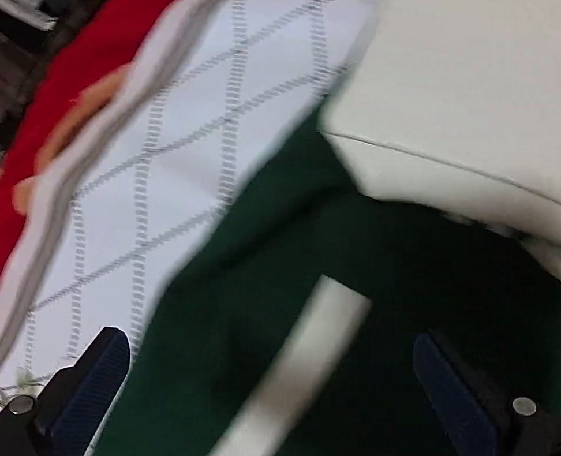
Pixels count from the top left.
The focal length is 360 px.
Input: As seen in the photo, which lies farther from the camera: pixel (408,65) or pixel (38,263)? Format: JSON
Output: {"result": "pixel (38,263)"}
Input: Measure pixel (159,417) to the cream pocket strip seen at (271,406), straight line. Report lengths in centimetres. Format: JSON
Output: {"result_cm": 5.7}
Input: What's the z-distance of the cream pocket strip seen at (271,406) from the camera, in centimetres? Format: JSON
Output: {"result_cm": 13.3}
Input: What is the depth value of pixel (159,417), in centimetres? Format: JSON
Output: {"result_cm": 14.4}
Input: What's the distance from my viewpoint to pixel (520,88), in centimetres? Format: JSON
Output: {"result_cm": 12.7}
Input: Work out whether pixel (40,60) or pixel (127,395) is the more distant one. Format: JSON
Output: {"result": "pixel (40,60)"}
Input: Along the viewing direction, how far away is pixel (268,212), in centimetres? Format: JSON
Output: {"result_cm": 15.6}
